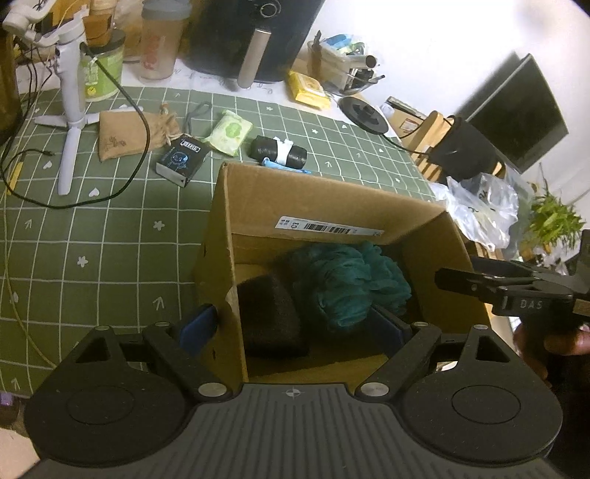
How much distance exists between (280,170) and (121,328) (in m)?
0.228

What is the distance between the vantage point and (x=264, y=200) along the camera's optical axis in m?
0.213

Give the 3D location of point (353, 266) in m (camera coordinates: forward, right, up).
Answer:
(0.266, 0.060, -0.021)

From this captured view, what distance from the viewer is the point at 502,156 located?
1260 millimetres

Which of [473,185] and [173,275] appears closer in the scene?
[173,275]

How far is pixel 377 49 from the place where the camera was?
801 millimetres

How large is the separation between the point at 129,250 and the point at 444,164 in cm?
87.4

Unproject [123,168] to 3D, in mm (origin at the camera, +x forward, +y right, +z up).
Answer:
(323, -239, 108)

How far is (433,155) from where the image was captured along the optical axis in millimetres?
743

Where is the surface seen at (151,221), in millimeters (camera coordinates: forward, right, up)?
(310, -176, 30)

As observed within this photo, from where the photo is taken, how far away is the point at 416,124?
3.670ft

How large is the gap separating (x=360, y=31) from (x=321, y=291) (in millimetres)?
954

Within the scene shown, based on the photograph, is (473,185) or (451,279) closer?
(451,279)

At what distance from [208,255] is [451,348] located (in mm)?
174

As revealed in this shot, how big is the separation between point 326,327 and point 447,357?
0.188m

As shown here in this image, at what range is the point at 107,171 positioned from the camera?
31.0 cm

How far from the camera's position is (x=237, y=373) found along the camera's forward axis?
12.7 cm

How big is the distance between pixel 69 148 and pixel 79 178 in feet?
0.171

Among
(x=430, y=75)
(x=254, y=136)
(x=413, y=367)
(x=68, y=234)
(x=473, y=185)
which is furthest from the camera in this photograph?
(x=430, y=75)

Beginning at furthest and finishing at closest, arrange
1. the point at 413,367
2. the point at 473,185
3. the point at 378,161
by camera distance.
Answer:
the point at 473,185
the point at 378,161
the point at 413,367

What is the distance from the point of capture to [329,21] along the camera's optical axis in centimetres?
69.2

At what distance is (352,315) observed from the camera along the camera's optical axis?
0.252 meters

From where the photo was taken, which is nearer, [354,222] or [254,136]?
[354,222]
